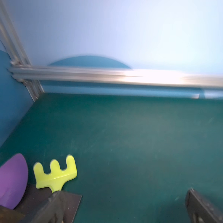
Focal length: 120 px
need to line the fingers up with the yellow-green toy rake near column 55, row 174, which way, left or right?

Left

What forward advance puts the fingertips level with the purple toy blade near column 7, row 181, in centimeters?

9.2 cm

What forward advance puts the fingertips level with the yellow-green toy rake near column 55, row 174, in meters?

0.098 m

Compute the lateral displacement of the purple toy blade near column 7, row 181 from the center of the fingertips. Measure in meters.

Left 0.219 m

